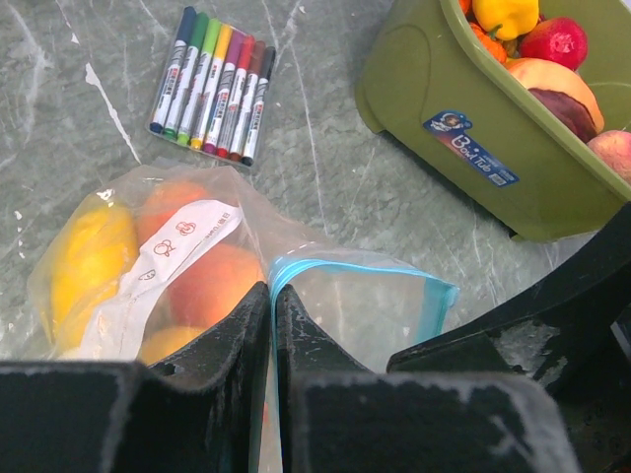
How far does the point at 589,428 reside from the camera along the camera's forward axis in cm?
17.5

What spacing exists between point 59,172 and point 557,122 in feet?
1.38

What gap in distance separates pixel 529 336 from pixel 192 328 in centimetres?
18.4

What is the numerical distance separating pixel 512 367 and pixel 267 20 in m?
0.43

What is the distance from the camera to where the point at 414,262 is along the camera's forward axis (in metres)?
0.48

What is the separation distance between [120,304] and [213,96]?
226mm

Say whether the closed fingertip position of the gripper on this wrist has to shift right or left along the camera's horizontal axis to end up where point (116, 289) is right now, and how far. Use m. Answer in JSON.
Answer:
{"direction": "left", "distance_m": 0.111}

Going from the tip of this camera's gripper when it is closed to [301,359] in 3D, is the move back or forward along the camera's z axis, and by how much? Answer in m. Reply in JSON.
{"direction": "back", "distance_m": 0.065}

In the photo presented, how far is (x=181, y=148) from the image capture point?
379 mm

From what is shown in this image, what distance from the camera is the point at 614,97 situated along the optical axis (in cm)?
60.1

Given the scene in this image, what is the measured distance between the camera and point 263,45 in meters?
0.44

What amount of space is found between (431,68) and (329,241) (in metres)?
0.19

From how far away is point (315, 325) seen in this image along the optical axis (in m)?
0.10

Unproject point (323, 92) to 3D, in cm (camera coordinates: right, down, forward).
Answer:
(0.9, -16.3, 48.1)

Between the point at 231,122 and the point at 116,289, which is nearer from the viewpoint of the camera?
the point at 116,289

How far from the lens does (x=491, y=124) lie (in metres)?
0.41

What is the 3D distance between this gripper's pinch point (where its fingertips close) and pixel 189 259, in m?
0.13

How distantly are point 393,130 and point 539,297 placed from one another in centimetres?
34.0

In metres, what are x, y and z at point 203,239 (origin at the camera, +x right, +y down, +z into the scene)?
(-0.072, 0.002, 0.268)

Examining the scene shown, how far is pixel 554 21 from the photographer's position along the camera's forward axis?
53.4 cm

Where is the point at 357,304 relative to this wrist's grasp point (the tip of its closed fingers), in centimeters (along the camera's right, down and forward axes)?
(5.4, 4.6, 25.7)

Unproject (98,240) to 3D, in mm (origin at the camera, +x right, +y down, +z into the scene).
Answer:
(-148, 3, 281)

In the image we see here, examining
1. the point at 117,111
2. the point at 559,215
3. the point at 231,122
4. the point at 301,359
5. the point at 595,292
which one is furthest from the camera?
the point at 559,215

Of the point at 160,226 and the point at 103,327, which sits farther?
the point at 160,226

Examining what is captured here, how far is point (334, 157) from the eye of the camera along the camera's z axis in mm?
465

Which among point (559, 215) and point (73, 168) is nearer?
point (73, 168)

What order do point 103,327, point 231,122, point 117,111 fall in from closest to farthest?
point 103,327
point 117,111
point 231,122
